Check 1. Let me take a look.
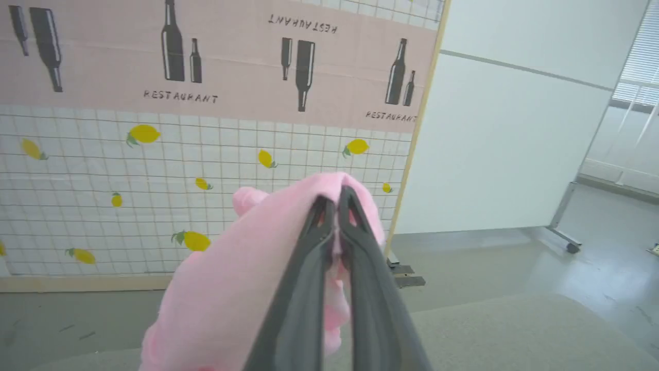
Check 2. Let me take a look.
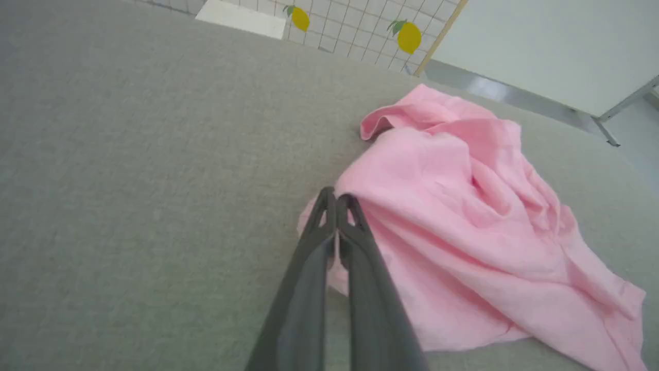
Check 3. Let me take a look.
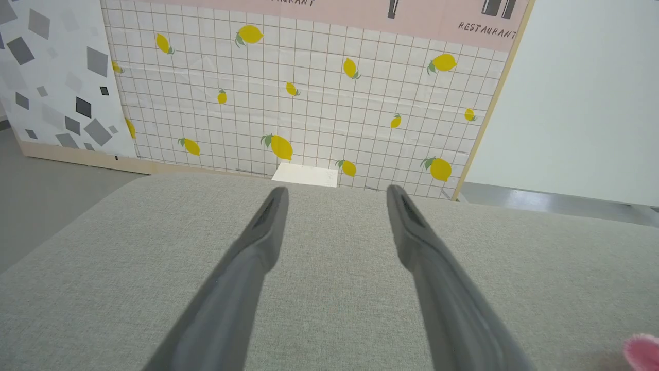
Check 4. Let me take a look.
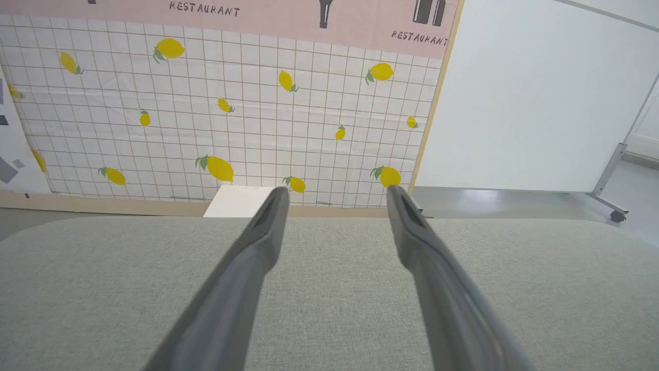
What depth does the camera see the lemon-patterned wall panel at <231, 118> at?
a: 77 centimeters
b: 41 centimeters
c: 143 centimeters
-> a: 77 centimeters
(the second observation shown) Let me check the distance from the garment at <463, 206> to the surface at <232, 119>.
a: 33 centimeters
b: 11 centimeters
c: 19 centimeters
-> c: 19 centimeters
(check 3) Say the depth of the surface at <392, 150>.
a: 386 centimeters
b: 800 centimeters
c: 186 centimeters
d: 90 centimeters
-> d: 90 centimeters
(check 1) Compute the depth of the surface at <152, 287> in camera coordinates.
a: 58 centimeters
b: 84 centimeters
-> b: 84 centimeters
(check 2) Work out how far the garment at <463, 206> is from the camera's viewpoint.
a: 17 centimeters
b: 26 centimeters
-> a: 17 centimeters
